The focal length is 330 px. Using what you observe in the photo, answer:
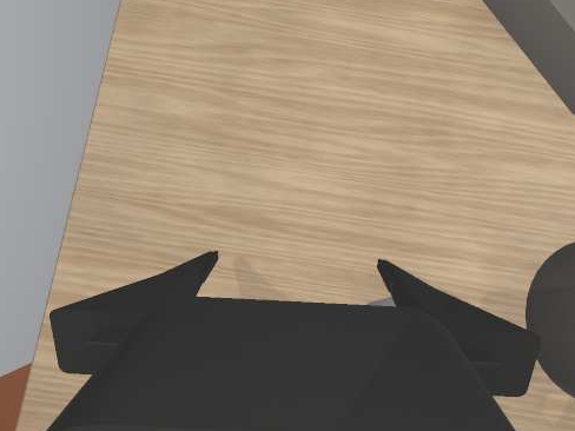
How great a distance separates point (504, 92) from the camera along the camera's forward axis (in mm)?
188

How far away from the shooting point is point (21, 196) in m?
0.573

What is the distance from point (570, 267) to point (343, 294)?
0.114 m

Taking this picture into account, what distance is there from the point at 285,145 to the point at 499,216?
0.414ft

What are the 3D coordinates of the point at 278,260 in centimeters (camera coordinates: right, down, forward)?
(-0.4, 2.4, 17.6)

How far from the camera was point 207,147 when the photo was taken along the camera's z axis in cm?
18.1

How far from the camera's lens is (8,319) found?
0.593m

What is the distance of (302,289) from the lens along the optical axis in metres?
0.175

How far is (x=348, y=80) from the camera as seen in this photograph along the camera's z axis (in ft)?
0.613

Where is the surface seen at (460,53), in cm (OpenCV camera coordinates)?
(10.3, -9.6, 19.0)

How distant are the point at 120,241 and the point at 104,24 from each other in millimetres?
745

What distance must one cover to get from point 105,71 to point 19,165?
50.5cm

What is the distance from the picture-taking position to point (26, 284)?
620mm

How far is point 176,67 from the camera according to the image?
185 millimetres

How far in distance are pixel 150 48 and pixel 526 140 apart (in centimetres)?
22.2

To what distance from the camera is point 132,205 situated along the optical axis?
17.7 centimetres

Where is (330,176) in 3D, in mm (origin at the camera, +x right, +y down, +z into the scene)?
(24, -22, 181)
